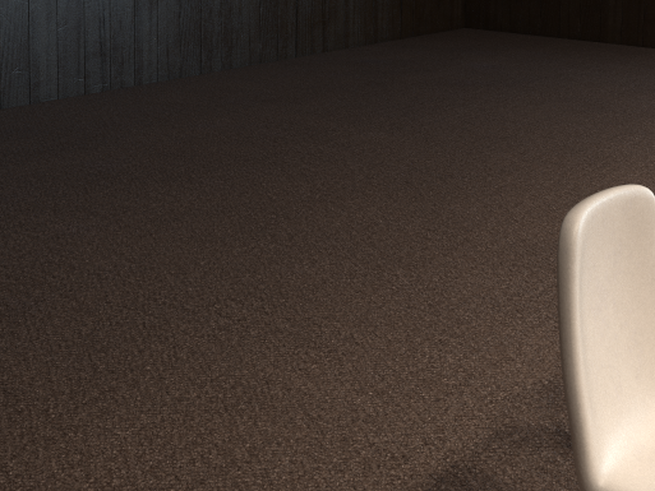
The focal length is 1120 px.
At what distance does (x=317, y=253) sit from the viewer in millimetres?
4500

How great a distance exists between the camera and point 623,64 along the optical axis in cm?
900

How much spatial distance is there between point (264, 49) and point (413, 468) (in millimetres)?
6267

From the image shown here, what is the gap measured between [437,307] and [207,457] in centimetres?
119

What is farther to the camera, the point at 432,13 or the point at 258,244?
the point at 432,13

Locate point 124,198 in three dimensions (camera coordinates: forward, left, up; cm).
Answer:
(522, 91, 22)

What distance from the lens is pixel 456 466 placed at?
296 cm

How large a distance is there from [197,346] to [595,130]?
3683mm

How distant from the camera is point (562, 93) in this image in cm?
773

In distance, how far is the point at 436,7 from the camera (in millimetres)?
10608

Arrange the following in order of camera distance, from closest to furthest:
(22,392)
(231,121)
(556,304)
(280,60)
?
(22,392)
(556,304)
(231,121)
(280,60)

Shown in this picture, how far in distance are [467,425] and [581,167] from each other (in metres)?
2.90

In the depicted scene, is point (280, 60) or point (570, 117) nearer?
point (570, 117)

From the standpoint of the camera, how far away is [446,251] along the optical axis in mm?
4511

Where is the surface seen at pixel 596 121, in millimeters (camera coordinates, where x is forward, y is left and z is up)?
(6851, -1668, 745)

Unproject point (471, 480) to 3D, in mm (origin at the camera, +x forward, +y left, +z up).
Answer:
(2899, -358, -563)

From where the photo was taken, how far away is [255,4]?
862cm

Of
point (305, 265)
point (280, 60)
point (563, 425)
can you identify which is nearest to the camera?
point (563, 425)

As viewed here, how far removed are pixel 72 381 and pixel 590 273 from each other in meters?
1.89

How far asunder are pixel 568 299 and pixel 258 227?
3.00 meters

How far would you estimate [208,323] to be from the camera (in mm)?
3842

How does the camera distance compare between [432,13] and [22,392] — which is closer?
[22,392]

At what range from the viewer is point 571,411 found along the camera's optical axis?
1.92 meters
